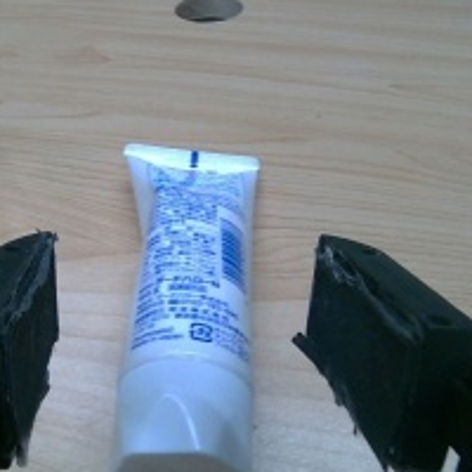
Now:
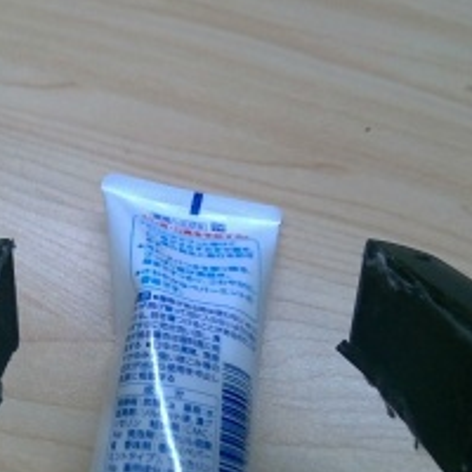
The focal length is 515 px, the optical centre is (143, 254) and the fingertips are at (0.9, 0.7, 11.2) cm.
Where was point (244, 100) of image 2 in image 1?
[224, 109]
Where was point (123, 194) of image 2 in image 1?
[140, 155]
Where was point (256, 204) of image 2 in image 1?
[239, 156]
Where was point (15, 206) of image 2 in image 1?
[60, 183]
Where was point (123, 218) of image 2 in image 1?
[141, 170]
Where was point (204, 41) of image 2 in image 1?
[191, 80]
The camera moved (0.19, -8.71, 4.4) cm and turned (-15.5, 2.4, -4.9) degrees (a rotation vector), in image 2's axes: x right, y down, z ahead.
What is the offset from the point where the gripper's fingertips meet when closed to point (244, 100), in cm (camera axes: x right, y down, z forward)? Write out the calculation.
Same point in image 1: (224, 109)
Lens distortion: small
Corrected for the turn = (224, 109) rotated by (15.5, -2.4, 4.9) degrees = (230, -48)
Disparity in y = -48 - 100 = -148 px
Pixels from centre = -48 - 254 = -302 px
Depth = (focal length · move down - pixels from centre · move ahead) / disparity = (515 · (-8.71) - (-302) · 4.4) / (-148) = (-4485.65 - (-1328.8)) / (-148) = -3156.85 / (-148) = 21.3 cm
Right of the camera = (x - centre x) · depth / focal length = (244 - 143) · 21.3 / 515 = 4.2 cm
Down from the camera = (y - centre y) · depth / focal length = (100 - 254) · 21.3 / 515 = -6.4 cm
Offset = (right, down, depth) - fingertips = (4.2, -6.4, 21.3) - (0.9, 0.7, 11.2) = (3.3, -7.1, 10.1) cm
Would closing now pinch that exact spot? no
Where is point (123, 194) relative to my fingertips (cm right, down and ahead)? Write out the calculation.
Same point in image 1: (140, 155)
Lens distortion: small
Corrected for the turn = (140, 155) rotated by (15.5, -2.4, 4.9) degrees = (133, -2)
Disparity in y = -2 - 194 = -196 px
Pixels from centre = -2 - 254 = -256 px
Depth = (focal length · move down - pixels from centre · move ahead) / disparity = (515 · (-8.71) - (-256) · 4.4) / (-196) = (-4485.65 - (-1126.4)) / (-196) = -3359.25 / (-196) = 17.1 cm
Right of the camera = (x - centre x) · depth / focal length = (123 - 143) · 17.1 / 515 = -0.7 cm
Down from the camera = (y - centre y) · depth / focal length = (194 - 254) · 17.1 / 515 = -2.0 cm
Offset = (right, down, depth) - fingertips = (-0.7, -2.0, 17.1) - (0.9, 0.7, 11.2) = (-1.6, -2.7, 5.9) cm
Would closing now pinch that exact spot? no
